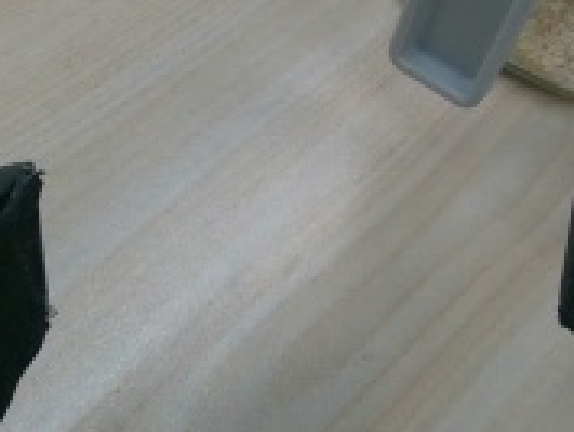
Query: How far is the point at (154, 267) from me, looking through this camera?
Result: 0.144 metres, roughly.
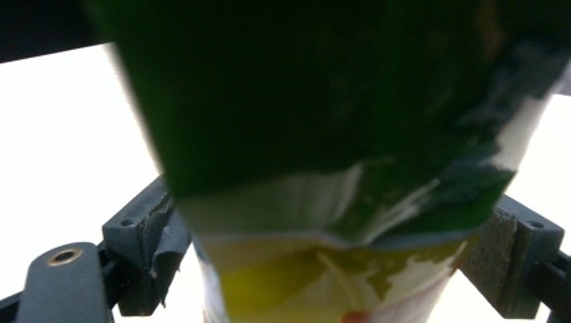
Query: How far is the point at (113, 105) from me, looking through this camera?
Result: 0.326 metres, roughly.
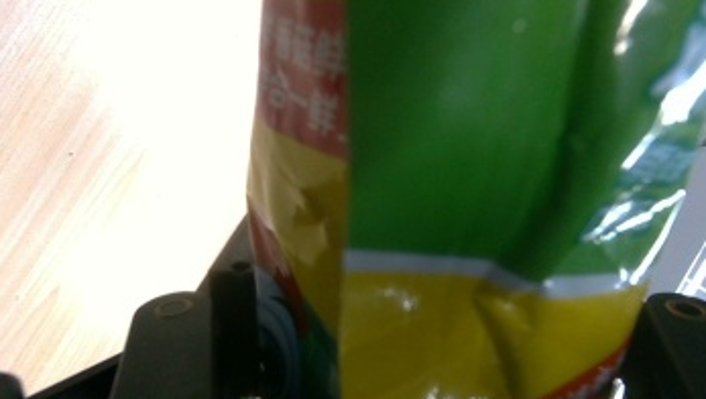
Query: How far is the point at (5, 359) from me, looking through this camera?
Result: 0.276 metres, roughly.
